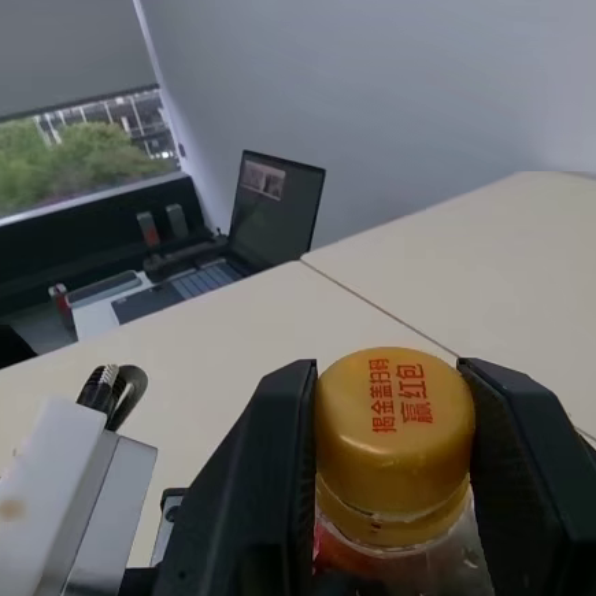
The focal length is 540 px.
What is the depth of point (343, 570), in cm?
9.8
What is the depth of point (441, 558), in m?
0.099
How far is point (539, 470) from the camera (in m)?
0.065
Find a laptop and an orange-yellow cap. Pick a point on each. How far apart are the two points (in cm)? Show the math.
Laptop: pixel (278, 191), depth: about 90.8 cm
Orange-yellow cap: pixel (395, 413), depth: about 8.5 cm
Difference across the image: about 25.9 cm
Depth difference = 90.8 - 8.5 = 82.3 cm
Straight-line distance = sqrt(difference across the image^2 + depth difference^2) = sqrt(25.9^2 + 82.3^2) = 86.3 cm
